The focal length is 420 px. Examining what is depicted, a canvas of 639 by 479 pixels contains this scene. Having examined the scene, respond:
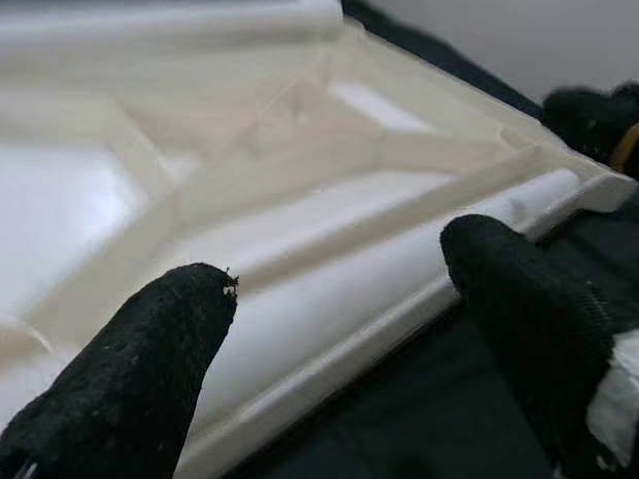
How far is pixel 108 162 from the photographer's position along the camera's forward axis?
24.9 cm

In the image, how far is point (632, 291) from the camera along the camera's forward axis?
0.282 metres

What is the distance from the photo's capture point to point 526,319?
0.071 metres

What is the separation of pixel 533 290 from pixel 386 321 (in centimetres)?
13.1

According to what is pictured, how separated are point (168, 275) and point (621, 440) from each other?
0.078 meters

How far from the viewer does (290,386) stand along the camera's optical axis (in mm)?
163

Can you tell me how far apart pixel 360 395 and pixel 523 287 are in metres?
0.135

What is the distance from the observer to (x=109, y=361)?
0.060 metres

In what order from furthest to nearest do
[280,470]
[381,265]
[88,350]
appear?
[381,265] → [280,470] → [88,350]

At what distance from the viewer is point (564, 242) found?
30.5 centimetres

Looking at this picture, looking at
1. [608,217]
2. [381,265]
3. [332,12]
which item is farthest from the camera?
[332,12]

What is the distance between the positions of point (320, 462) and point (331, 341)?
0.048 metres

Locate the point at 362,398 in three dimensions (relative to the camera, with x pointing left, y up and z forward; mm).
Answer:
(-19, -72, 187)

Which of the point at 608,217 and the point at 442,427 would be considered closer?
the point at 442,427

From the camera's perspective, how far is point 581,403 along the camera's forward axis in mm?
60

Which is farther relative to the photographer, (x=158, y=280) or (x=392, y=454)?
(x=392, y=454)

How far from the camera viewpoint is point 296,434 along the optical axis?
6.75 inches

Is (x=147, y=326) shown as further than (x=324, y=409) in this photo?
No

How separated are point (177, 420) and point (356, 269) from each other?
130mm

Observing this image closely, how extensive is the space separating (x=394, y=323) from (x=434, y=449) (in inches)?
2.22

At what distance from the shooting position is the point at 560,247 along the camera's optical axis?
0.981ft

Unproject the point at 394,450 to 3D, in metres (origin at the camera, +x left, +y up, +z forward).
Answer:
(-0.031, -0.089, 0.174)

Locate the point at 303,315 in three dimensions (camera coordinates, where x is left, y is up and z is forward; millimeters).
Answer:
(8, -32, 174)
